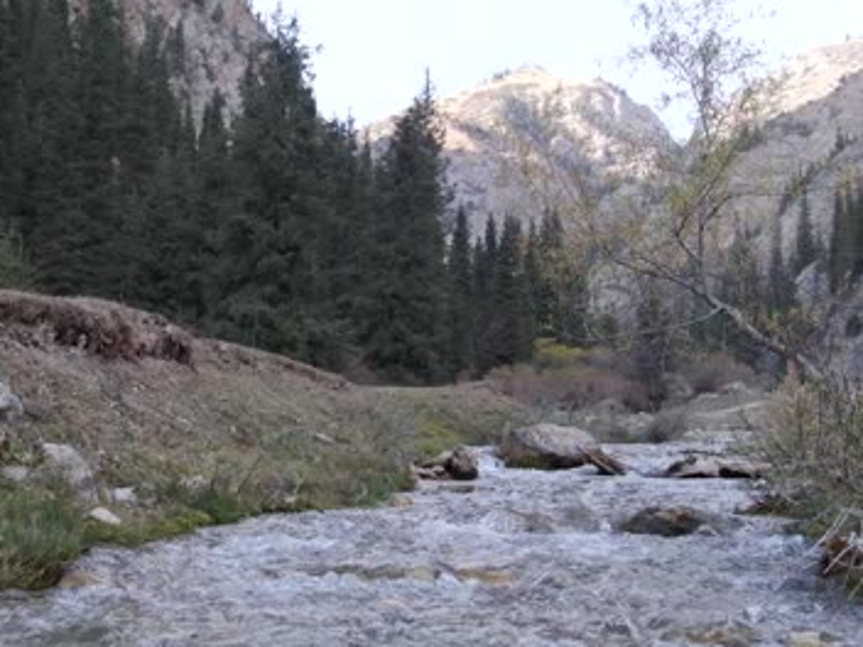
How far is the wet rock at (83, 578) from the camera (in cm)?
883.6
